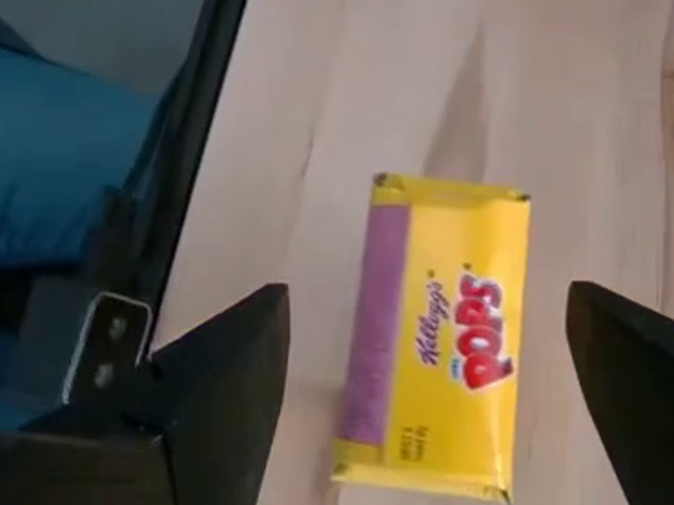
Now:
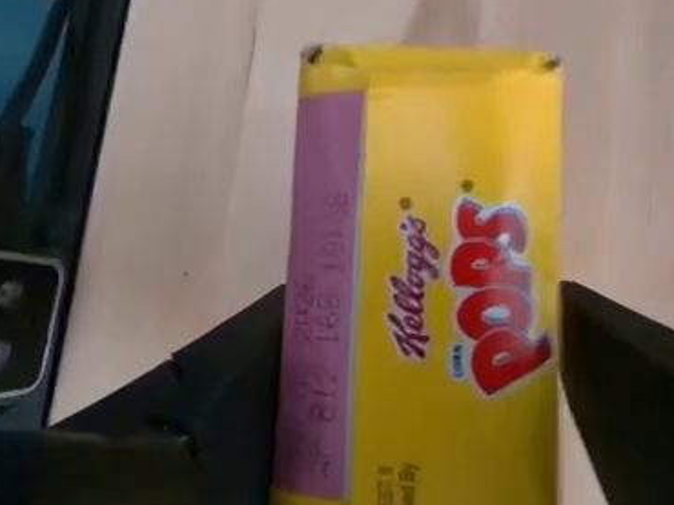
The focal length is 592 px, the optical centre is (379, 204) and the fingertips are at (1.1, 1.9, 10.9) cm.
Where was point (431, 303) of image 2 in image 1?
[442, 333]
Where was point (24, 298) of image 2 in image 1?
[125, 331]
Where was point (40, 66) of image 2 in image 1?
[148, 152]
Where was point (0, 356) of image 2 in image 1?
[106, 374]
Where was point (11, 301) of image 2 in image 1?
[117, 333]
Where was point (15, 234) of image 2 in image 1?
[122, 280]
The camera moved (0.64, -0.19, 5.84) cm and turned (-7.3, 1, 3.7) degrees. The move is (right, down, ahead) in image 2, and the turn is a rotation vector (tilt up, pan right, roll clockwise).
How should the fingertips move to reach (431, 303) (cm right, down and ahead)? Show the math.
Match in image 1: (442, 333)
Lens distortion: small
Without the rotation = (442, 333) rotated by (7.3, -1, -3.7) degrees = (436, 252)
Shift in y = 252 − 303 = -51 px
Pixels from centre = 252 − 204 = 48 px
Depth = (focal length × move down − pixels from centre × move ahead) ÷ shift = (592 × (-0.19) − 48 × 5.84) ÷ (-51) = (-112.48 − 280.32) ÷ (-51) = -392.8 ÷ (-51) = 7.7 cm
Right of the camera = (x − centre x) × depth ÷ focal length = (431 − 379) × 7.7 ÷ 592 = 0.7 cm
Down from the camera = (y − centre y) × depth ÷ focal length = (303 − 204) × 7.7 ÷ 592 = 1.3 cm
Offset = (right, down, depth) − fingertips = (0.7, 1.3, 7.7) − (1.1, 1.9, 10.9) = (-0.4, -0.6, -3.2) cm
Between the fingers? maybe
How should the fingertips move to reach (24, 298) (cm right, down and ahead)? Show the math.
Match in image 1: (125, 331)
Lens distortion: small
Without the rotation = (125, 331) rotated by (7.3, -1, -3.7) degrees = (124, 271)
Shift in x = 124 − 24 = 100 px
Pixels from centre = 124 − 379 = -255 px
Depth = (focal length × move right − pixels from centre × move ahead) ÷ shift = (592 × 0.64 − (-255) × 5.84) ÷ 100 = (378.88 − (-1489.2)) ÷ 100 = 1868.08 ÷ 100 = 18.7 cm
Right of the camera ≈ -11.4 cm
Down from the camera ≈ 3.0 cm
Offset = (right, down, depth) − fingertips = (-11.4, 3.0, 18.7) − (1.1, 1.9, 10.9) = (-12.5, 1.1, 7.8) cm
Between the fingers? no
